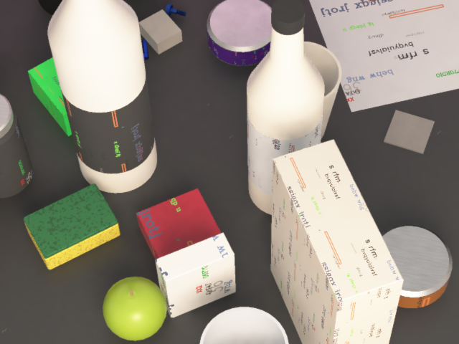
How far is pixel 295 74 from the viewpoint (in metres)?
1.068

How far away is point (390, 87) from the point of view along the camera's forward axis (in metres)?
1.342

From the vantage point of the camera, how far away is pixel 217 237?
1141 mm

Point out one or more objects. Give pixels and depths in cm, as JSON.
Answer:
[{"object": "sponge", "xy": [72, 226], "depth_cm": 121.4}, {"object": "box", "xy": [330, 251], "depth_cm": 97.8}]

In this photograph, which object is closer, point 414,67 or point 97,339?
point 97,339

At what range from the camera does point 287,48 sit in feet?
3.410

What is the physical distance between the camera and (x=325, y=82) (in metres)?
1.273

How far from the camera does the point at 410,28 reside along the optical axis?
138.8 centimetres

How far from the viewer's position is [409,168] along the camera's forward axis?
128.1cm

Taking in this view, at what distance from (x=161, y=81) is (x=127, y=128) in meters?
0.190

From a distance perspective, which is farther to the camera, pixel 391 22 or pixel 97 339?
pixel 391 22

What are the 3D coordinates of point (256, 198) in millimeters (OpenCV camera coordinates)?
(29, 29, 1245)

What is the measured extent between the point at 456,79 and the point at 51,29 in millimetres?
508

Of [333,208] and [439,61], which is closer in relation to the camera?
[333,208]

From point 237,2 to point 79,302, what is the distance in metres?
0.417

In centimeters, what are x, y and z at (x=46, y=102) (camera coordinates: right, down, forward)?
(-21.0, -8.0, 131.4)

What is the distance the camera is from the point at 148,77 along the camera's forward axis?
1.357 metres

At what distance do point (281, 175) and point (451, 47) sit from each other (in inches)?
17.38
